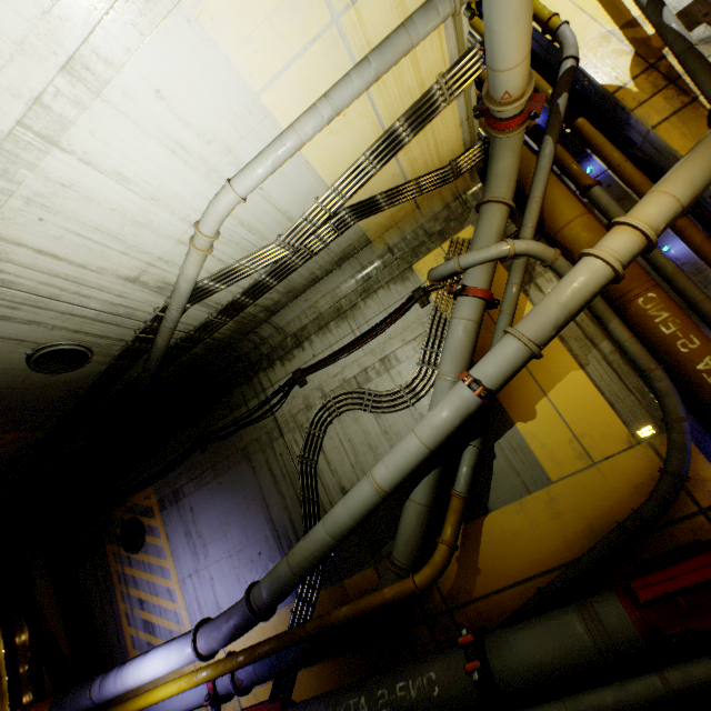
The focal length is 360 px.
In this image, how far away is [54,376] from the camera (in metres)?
6.10

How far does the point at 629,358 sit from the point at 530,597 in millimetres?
3909

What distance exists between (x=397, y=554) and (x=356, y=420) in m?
2.40

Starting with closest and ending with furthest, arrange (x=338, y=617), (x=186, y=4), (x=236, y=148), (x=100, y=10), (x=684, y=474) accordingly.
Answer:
1. (x=100, y=10)
2. (x=186, y=4)
3. (x=236, y=148)
4. (x=684, y=474)
5. (x=338, y=617)

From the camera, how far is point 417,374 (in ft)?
21.6

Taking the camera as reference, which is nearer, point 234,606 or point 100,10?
point 100,10

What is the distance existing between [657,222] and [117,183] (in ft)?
21.2

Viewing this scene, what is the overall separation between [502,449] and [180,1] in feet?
21.7

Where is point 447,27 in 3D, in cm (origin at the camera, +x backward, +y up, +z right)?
(-404, 373, 104)

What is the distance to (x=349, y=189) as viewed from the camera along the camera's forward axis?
529cm

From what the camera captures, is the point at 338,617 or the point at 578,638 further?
the point at 338,617

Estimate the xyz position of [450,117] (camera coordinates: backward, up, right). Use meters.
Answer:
(-5.18, 3.47, 1.38)

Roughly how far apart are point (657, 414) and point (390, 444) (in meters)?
4.09

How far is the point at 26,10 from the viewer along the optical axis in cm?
257

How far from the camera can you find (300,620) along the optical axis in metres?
6.80

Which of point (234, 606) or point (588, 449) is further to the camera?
point (234, 606)

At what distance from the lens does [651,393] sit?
5.23m

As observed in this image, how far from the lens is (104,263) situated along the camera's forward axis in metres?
4.66

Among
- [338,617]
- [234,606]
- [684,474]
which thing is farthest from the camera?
[234,606]

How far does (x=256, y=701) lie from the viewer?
6.91 metres

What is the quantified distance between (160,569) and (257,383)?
4956 mm

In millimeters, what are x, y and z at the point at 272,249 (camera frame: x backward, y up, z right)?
(-5641, 1683, -1313)

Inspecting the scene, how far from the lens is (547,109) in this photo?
688cm
